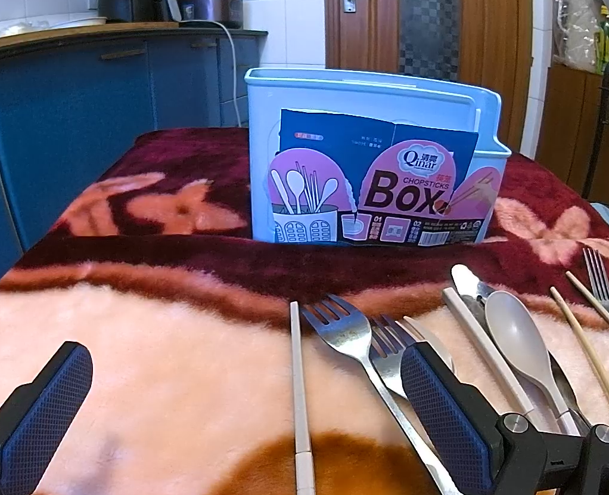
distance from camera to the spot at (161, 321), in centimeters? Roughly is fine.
18 centimeters
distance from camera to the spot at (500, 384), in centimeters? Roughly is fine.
15 centimeters
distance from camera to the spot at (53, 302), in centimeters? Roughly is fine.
18 centimeters
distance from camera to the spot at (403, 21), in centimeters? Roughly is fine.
122 centimeters
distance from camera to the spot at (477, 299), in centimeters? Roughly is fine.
20 centimeters
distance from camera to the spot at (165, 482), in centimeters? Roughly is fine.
11 centimeters
